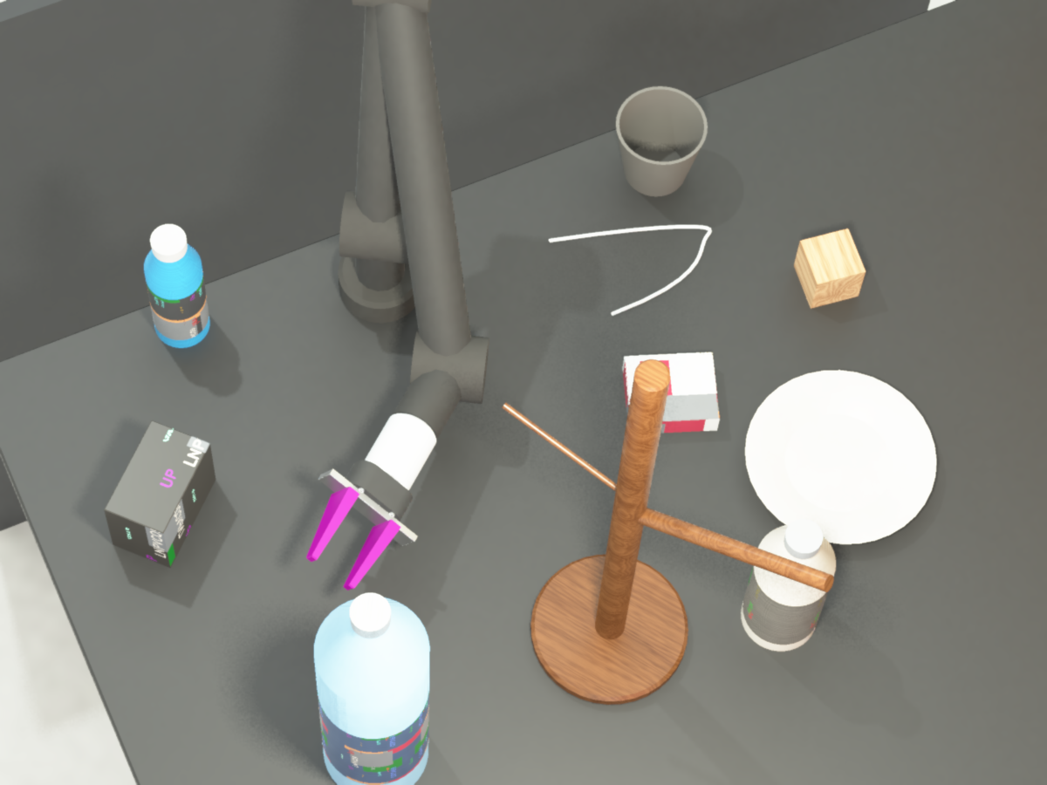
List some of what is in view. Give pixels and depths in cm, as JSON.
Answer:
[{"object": "cube", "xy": [829, 268], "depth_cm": 246.8}, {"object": "bottle", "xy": [373, 692], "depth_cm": 206.8}]

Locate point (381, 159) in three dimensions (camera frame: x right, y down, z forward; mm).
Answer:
(-120, -198, 2332)

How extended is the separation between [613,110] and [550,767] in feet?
3.403

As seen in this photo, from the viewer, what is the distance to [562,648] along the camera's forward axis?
233.3cm

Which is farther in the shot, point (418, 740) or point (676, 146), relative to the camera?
point (676, 146)

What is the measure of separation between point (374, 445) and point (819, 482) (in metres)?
0.399

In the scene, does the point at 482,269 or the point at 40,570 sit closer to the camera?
the point at 482,269

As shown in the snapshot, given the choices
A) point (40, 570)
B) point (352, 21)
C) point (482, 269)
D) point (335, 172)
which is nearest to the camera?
point (482, 269)

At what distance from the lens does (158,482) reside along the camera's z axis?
2.321 meters

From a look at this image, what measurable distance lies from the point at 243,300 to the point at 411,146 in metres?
0.281

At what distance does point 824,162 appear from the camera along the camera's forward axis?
2571mm

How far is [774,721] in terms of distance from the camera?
232.6cm

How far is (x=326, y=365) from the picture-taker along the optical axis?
2.460 meters

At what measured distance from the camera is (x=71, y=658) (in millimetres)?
3287

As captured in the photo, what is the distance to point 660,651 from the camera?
2335 mm

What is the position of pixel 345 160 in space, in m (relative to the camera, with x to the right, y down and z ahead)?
(-0.191, -0.248, 2.953)

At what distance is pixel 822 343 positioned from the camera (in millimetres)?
2487

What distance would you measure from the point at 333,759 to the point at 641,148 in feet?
2.214
